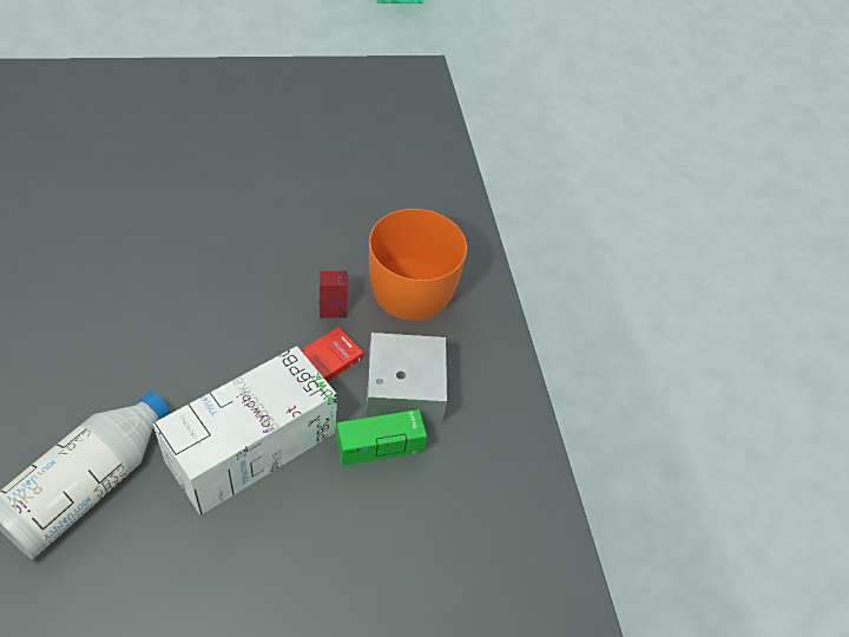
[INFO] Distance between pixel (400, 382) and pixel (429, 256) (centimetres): 21.4
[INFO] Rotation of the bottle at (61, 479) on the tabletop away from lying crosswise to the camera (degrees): 54
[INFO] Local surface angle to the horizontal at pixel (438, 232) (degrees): 87
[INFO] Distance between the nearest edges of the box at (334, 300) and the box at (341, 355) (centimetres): 2.2
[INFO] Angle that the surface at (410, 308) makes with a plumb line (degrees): 8
